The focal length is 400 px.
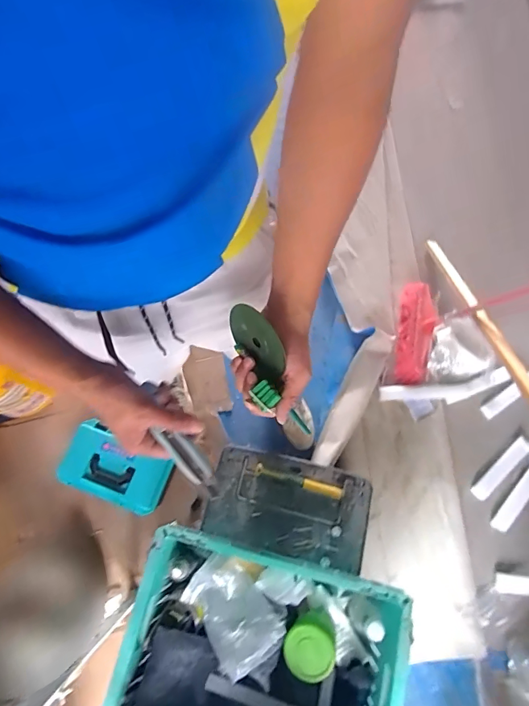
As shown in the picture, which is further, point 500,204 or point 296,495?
point 500,204

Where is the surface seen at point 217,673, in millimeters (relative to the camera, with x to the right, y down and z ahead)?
(-103, 703, 879)

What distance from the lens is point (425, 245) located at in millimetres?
1493

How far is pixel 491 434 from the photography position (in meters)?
1.262

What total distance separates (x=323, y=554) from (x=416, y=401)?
1.836 ft

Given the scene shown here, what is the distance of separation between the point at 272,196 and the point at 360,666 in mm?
1022

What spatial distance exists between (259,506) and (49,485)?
2.458 feet

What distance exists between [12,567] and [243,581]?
682mm

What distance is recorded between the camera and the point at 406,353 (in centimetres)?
132.1

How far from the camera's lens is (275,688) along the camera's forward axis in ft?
2.883

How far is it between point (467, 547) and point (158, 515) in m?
0.925

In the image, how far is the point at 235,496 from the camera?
3.740ft

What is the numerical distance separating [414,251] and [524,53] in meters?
0.732

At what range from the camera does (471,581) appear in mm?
1112

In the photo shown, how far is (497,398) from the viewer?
50.18 inches

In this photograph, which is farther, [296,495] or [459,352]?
[459,352]

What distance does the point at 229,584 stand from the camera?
0.928 metres

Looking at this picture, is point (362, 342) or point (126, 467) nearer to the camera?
point (126, 467)

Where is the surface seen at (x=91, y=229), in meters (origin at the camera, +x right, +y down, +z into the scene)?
(-0.130, -0.093, 0.300)

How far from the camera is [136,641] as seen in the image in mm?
864

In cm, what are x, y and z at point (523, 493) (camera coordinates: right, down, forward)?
(76.4, 41.6, 118.1)
